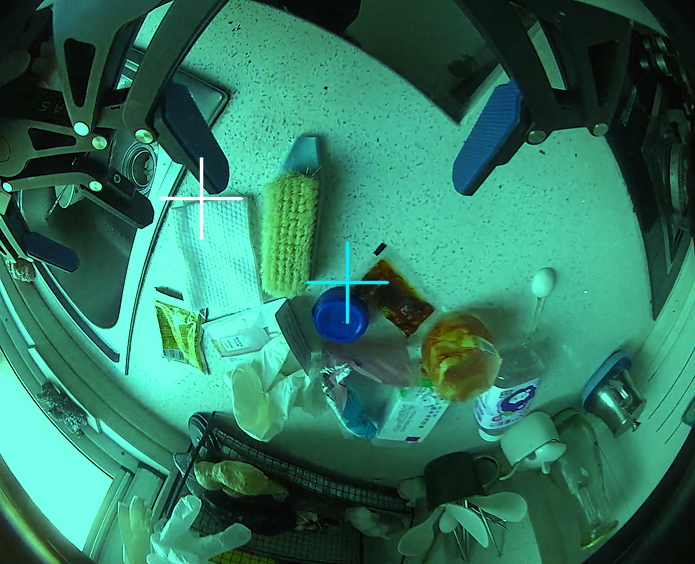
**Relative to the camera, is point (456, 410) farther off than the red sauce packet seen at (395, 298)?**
yes

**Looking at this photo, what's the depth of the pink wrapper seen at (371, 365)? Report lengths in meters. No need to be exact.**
0.20 m

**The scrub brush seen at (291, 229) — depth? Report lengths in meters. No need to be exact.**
0.17 m

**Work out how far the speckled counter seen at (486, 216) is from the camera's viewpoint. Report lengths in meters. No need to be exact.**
0.19 m

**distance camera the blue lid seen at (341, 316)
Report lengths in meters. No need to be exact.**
0.20 m

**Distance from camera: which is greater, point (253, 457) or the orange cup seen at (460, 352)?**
point (253, 457)

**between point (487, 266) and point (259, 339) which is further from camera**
point (259, 339)

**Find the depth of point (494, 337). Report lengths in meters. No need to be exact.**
0.23 m

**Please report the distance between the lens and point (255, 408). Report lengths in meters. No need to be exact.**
0.21 m

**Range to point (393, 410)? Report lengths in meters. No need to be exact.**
0.24 m

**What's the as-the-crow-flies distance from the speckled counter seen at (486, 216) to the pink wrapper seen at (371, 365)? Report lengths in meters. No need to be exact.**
0.15 m

